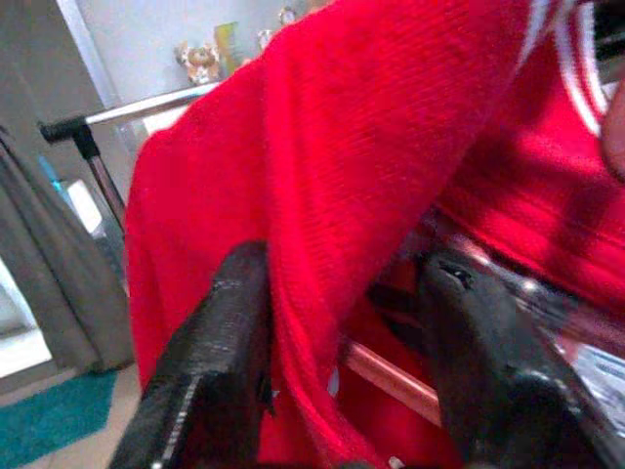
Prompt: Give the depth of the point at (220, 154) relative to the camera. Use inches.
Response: 4.6

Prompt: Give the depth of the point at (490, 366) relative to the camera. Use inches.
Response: 2.4

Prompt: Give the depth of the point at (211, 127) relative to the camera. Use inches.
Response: 4.6

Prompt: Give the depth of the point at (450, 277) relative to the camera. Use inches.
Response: 3.0

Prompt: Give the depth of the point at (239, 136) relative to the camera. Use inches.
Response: 4.3

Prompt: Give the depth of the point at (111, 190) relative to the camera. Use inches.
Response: 22.4

